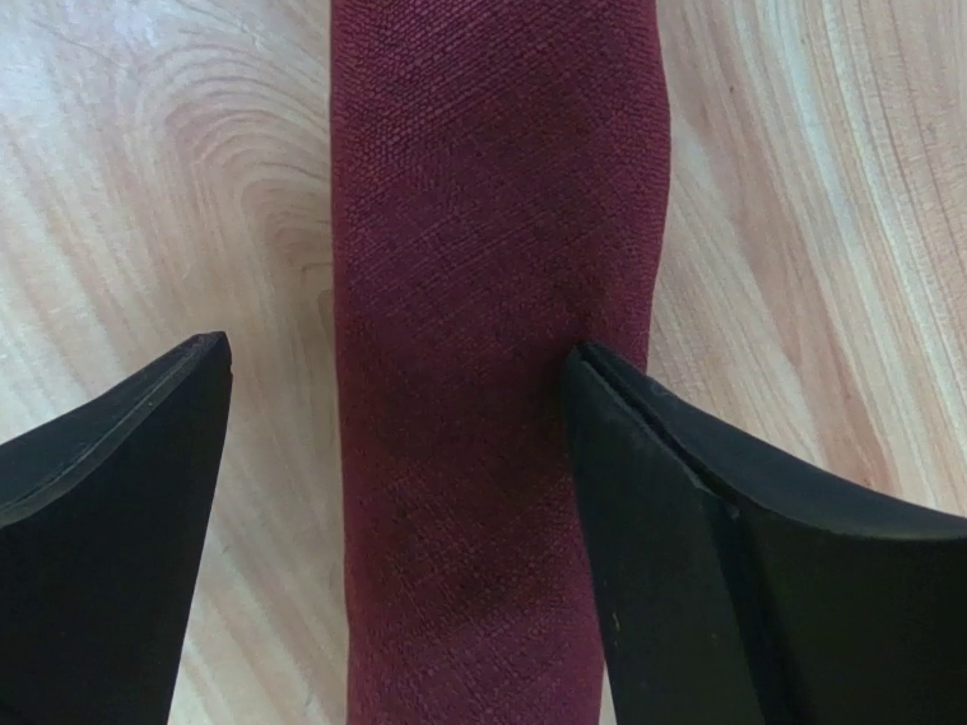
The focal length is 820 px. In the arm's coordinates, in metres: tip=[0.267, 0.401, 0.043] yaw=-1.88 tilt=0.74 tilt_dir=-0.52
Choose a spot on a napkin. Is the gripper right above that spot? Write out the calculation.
Napkin: pixel (489, 152)
Where the gripper would land: (391, 357)
Gap right in the image ≈ 0.016 m
Gap up in the image ≈ 0.038 m
Image right, in the arm's axes = (cos(yaw), sin(yaw)) = (cos(-1.88), sin(-1.88)) = (-0.304, -0.953)
Image up, in the arm's axes = (-sin(yaw), cos(yaw)) = (0.953, -0.304)
Move = gap right · image right + gap up · image up = 0.016 · (-0.304, -0.953) + 0.038 · (0.953, -0.304) = (0.031, -0.027) m
New position = tip + move = (0.267, 0.401) + (0.031, -0.027) = (0.298, 0.374) m
Distance to move = √(0.031² + (-0.027)²) = 0.041 m
Lined up (within 0.02 m)? 0.041 ≥ 0.02, so no
